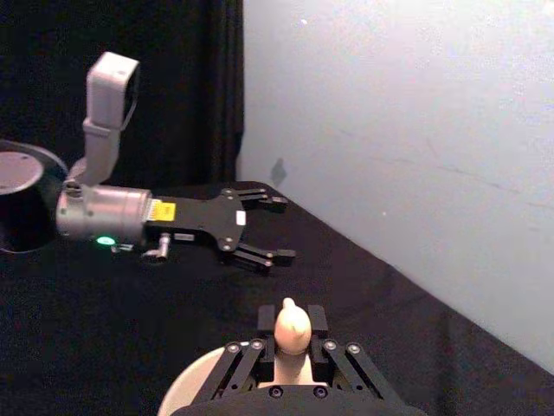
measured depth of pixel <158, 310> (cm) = 41.8
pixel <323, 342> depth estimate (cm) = 14.1
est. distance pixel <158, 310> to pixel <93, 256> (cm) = 17.5
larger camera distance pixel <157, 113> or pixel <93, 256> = pixel <157, 113>
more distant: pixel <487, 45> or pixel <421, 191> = pixel <421, 191>
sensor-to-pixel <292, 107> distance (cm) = 74.2
